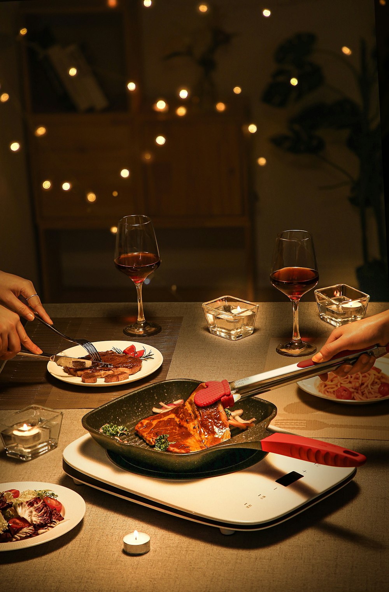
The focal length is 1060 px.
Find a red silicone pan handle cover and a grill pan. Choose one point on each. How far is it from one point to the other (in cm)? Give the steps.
Red silicone pan handle cover: at (312, 450), depth ≈ 149.6 cm
Grill pan: at (191, 460), depth ≈ 153.0 cm
Offset in the image plane ≈ 17.2 cm
Depth offset = 153.0 - 149.6 = 3.4 cm
Total distance = sqrt(offset in the image plane^2 + depth offset^2) = sqrt(17.2^2 + 3.4^2) = 17.5 cm
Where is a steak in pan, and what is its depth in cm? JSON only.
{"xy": [187, 427], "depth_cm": 163.5}
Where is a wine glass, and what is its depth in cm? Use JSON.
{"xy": [294, 280], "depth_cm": 201.6}
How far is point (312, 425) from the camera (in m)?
1.727
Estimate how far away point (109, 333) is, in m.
2.159
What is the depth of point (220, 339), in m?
2.094
